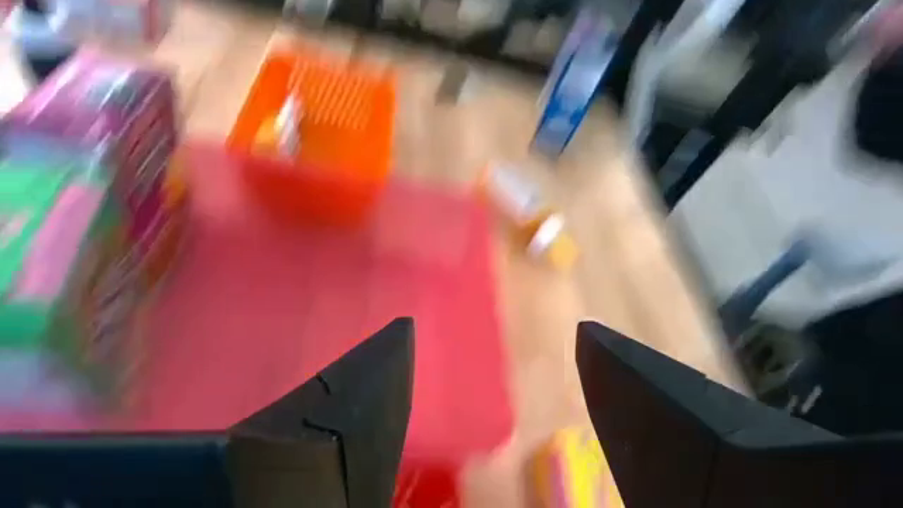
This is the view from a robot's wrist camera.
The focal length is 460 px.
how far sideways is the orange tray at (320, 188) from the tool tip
left 10.6 centimetres
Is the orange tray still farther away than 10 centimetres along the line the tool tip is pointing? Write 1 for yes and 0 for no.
1
